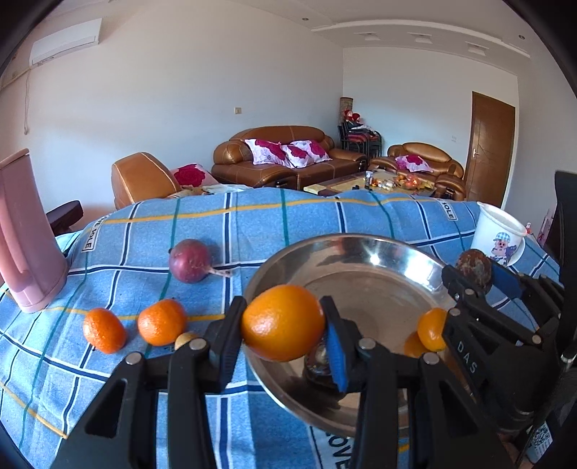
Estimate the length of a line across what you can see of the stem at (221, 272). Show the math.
True size ≈ 2.9 cm
Opposite edges: (207, 271), (231, 274)
Apparent size = √((231 − 207)² + (274 − 271)²) = 24 px
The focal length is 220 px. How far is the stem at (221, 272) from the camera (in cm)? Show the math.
Distance from the camera = focal length × true size / apparent size = 220 × 2.9 / 24 = 26.6 cm
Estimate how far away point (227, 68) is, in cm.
197.6
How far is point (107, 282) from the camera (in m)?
0.224
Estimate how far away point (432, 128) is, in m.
2.760
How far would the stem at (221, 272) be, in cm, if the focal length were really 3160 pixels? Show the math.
Distance from the camera = focal length × true size / apparent size = 3160 × 2.9 / 24 = 381.8 cm
